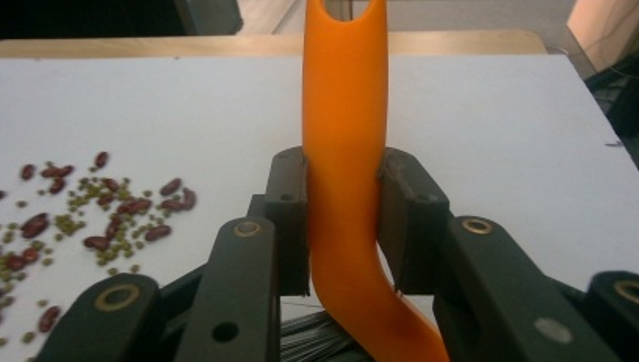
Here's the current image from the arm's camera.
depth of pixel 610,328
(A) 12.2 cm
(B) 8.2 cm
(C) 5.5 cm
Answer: C
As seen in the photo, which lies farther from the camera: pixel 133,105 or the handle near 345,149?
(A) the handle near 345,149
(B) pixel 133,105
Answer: B
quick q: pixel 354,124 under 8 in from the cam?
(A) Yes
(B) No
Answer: A
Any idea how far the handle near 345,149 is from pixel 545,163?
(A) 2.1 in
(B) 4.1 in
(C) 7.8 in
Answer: C
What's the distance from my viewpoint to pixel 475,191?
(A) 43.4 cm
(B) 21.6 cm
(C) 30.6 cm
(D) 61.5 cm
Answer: B
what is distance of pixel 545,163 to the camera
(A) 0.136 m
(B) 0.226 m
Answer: B
